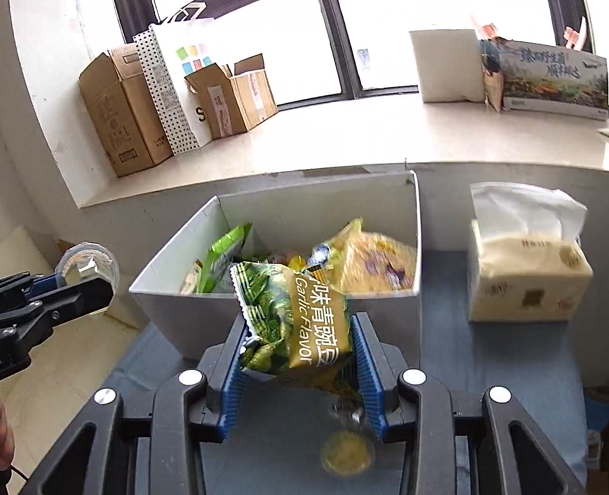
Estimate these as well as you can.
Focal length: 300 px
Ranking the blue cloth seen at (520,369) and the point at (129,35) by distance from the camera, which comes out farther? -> the point at (129,35)
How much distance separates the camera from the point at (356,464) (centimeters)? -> 19.7 centimeters
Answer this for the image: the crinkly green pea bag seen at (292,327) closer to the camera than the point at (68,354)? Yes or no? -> yes
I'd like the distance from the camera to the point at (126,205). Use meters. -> 0.599 meters
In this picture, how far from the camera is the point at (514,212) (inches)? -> 9.3 inches
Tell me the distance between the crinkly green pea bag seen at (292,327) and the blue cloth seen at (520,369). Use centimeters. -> 26.1 centimeters
